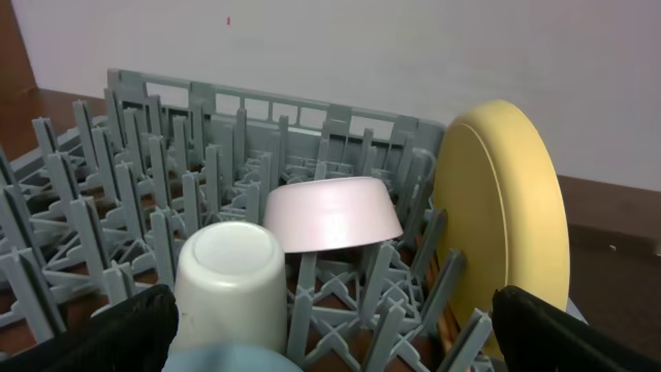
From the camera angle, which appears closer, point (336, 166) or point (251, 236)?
point (251, 236)

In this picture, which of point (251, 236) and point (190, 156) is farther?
point (190, 156)

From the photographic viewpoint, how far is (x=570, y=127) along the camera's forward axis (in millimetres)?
588

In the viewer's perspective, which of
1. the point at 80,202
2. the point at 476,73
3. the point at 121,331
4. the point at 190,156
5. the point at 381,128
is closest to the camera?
the point at 121,331

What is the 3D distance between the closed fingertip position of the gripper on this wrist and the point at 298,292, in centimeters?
10.4

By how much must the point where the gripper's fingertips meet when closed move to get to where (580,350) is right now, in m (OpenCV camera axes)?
(0.043, -0.006, -0.039)

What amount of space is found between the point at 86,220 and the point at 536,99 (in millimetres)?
640

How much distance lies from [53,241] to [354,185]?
268 mm

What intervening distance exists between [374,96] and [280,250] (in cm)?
44.5

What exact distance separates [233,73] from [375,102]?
25.0 cm

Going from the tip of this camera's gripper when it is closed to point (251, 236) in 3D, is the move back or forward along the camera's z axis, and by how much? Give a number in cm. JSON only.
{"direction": "forward", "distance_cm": 10.0}

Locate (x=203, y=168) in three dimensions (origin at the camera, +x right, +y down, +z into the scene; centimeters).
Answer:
(-16.2, -2.2, 41.7)

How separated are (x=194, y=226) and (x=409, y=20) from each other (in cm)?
43.8

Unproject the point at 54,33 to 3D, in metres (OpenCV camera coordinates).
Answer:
(-0.473, -0.260, 0.562)

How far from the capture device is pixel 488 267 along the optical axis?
202mm

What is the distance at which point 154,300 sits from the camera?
0.094 metres

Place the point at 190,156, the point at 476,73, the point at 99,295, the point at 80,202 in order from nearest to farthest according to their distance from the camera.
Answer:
1. the point at 80,202
2. the point at 99,295
3. the point at 190,156
4. the point at 476,73

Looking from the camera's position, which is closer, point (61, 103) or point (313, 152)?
point (313, 152)

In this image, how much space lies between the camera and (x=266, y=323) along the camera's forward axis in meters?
0.190

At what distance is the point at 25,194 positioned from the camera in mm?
331

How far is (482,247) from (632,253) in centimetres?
36.1

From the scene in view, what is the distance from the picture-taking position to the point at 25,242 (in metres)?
0.244

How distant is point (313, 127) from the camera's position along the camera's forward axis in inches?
18.49

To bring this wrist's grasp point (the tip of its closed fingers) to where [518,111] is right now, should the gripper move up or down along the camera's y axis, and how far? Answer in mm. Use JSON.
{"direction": "up", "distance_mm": 79}

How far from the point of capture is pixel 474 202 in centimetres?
21.8

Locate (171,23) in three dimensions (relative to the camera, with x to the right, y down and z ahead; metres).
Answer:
(-0.264, -0.267, 0.542)

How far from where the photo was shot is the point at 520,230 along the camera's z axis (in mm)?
169
